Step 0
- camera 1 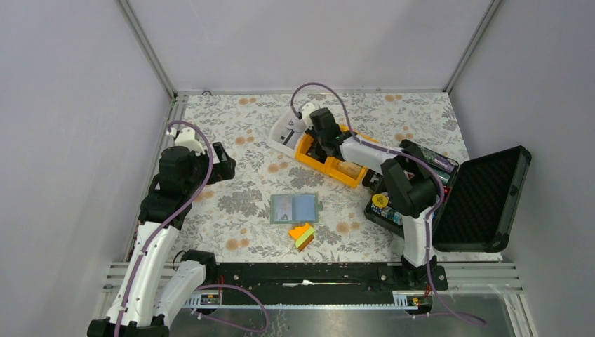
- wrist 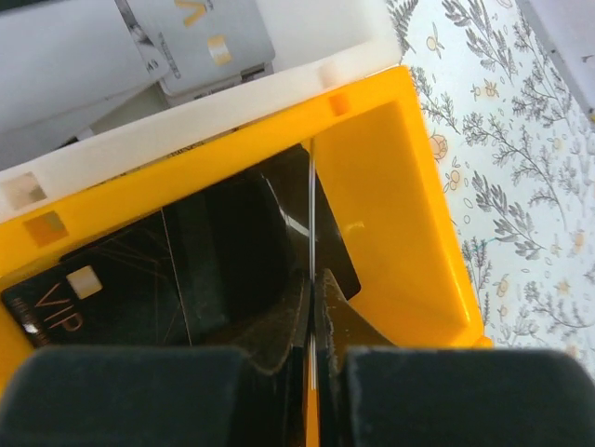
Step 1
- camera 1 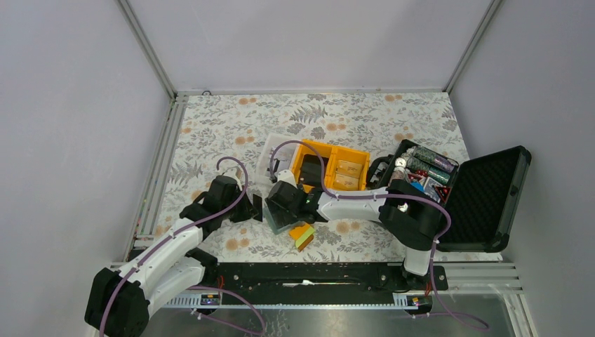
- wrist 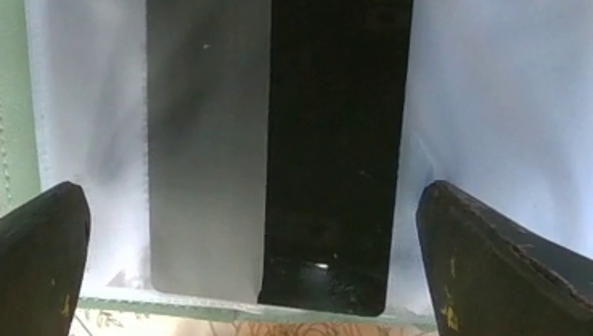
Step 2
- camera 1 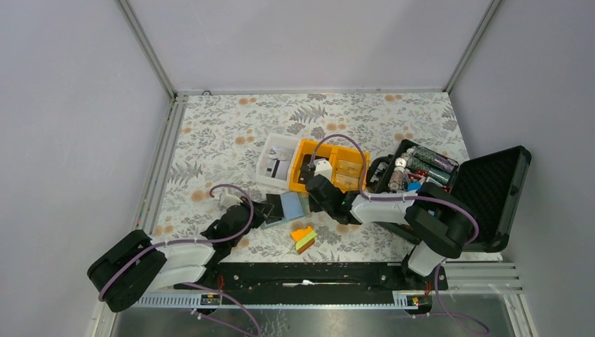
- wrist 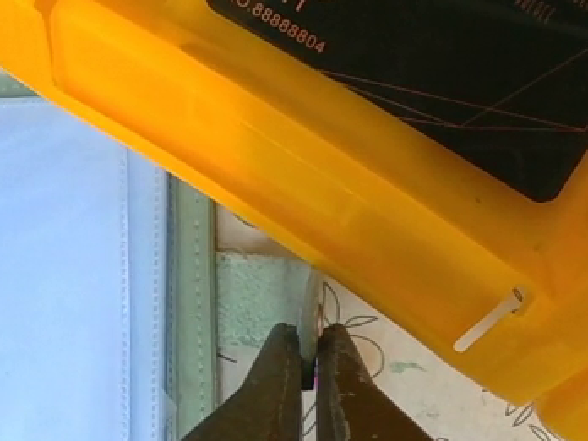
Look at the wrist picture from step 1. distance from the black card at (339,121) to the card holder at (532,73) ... 0.04 m
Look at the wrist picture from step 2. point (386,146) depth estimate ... 0.14 m
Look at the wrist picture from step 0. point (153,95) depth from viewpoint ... 0.17 m
